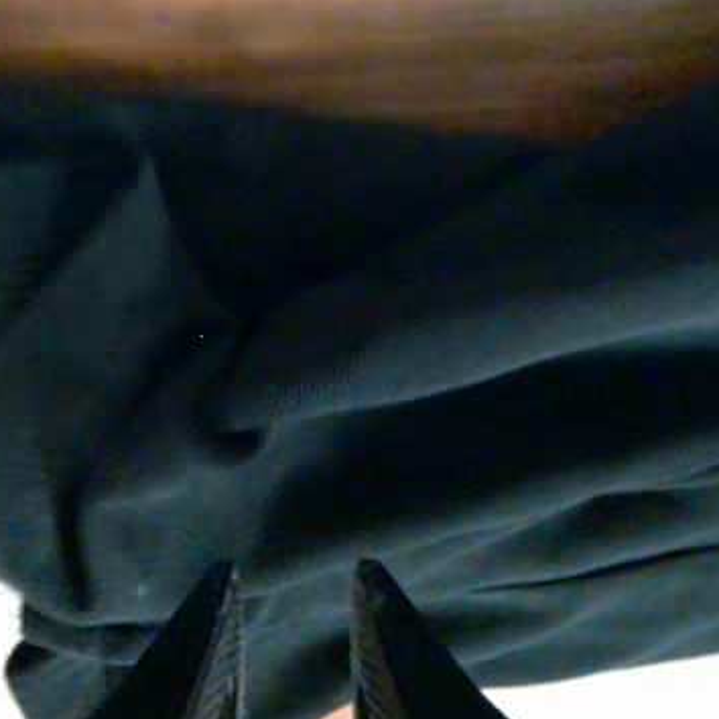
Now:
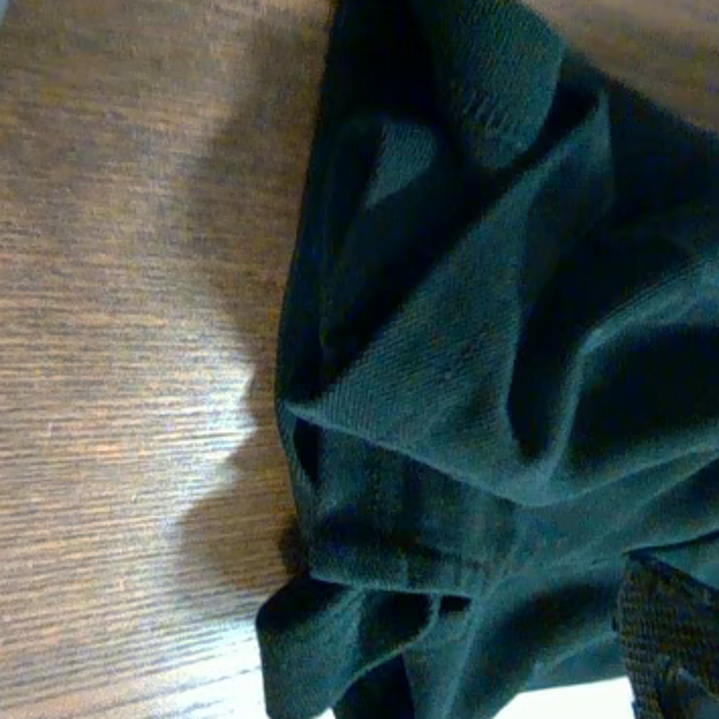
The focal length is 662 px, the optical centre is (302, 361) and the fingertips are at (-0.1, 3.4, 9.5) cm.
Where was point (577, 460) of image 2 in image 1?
[282, 556]
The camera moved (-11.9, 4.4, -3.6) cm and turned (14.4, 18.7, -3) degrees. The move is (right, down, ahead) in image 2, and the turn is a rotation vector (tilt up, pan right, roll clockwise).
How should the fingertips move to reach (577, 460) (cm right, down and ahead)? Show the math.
Same point in image 1: (282, 556)
Lens distortion: small
Without the rotation = (282, 556) rotated by (-14.4, -18.7, 3) degrees = (20, 773)
Parallax in x = 20 - 577 = -557 px
Pixels from centre = 20 - 302 = -282 px
Depth = (focal length · move right - pixels from centre · move ahead) / parallax = (662 · (-11.9) - (-282) · (-3.6)) / (-557) = (-7877.8 - 1015.2) / (-557) = -8893 / (-557) = 16.0 cm
Right of the camera = (x - centre x) · depth / focal length = (577 - 302) · 16.0 / 662 = 6.6 cm
Down from the camera = (y - centre y) · depth / focal length = (460 - 361) · 16.0 / 662 = 2.4 cm
From the fingertips = (right, down, depth) - fingertips = (6.6, 2.4, 16.0) - (-0.1, 3.4, 9.5) = (6.7, -1.0, 6.5) cm
Is that point where the fingertips would close? no
